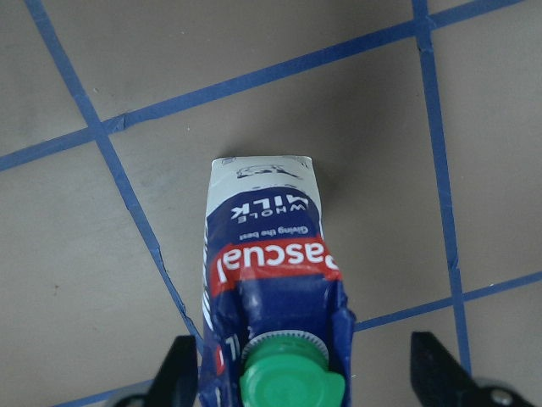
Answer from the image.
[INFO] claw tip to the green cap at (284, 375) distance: 3.4 centimeters.
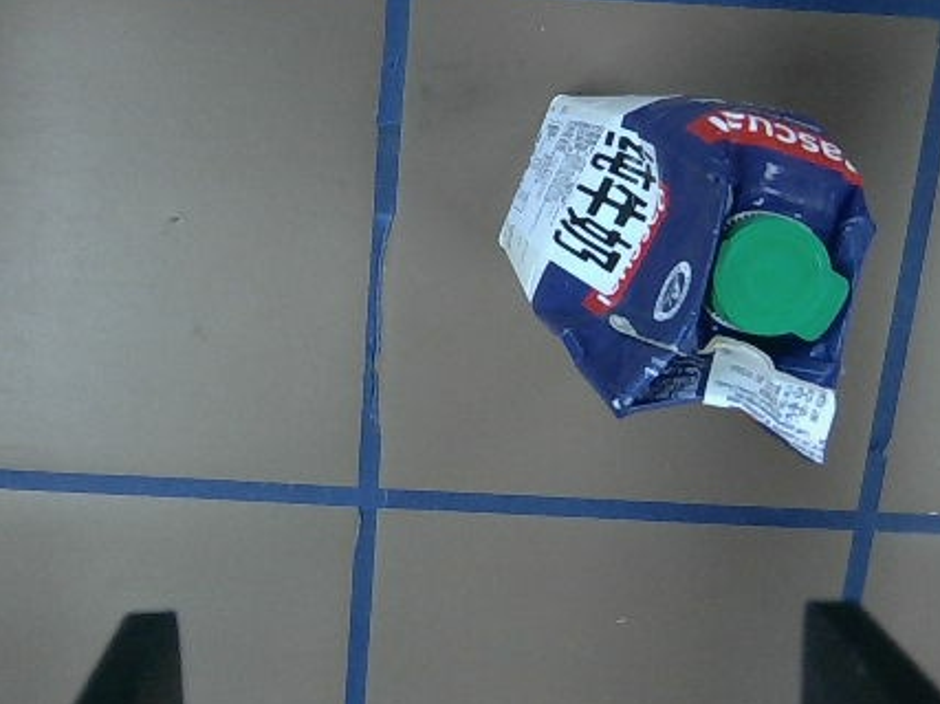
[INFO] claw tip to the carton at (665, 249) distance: 15.4 centimeters.
